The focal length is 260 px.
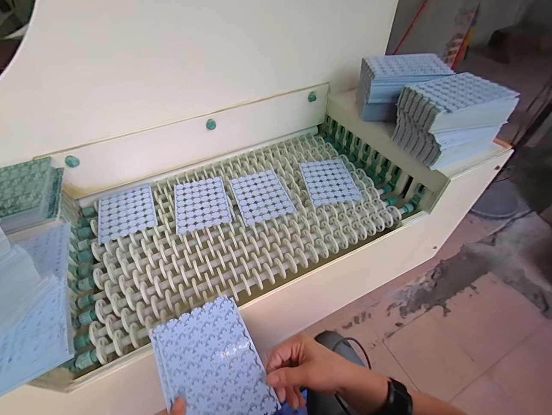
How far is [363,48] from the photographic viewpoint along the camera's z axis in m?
0.767

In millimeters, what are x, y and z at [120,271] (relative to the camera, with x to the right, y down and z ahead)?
(-295, 121, 494)

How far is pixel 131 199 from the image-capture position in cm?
61.5

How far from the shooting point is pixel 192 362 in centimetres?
34.8

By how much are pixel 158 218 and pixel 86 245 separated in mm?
152

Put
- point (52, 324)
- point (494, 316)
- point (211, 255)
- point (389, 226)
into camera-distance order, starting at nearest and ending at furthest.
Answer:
point (52, 324) → point (211, 255) → point (389, 226) → point (494, 316)

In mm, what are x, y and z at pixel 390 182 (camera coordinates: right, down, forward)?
(283, -62, 640)

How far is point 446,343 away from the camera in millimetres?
1206

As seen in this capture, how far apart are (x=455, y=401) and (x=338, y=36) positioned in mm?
1475

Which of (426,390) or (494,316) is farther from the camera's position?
(494,316)

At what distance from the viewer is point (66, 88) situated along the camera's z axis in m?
0.489

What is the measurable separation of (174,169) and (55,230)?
335 millimetres

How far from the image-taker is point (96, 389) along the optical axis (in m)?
1.020

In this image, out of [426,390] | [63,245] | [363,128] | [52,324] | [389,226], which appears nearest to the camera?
[52,324]

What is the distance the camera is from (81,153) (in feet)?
1.825

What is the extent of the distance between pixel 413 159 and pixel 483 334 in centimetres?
117.9

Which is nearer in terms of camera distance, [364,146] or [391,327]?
[364,146]

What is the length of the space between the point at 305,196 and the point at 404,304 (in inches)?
42.85

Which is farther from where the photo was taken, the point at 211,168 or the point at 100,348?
the point at 211,168

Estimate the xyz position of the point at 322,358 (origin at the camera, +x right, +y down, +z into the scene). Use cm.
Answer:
(6.3, 20.3, 35.1)

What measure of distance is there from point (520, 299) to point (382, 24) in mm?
1509

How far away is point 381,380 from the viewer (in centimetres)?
36.0

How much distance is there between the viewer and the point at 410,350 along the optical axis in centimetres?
120.0
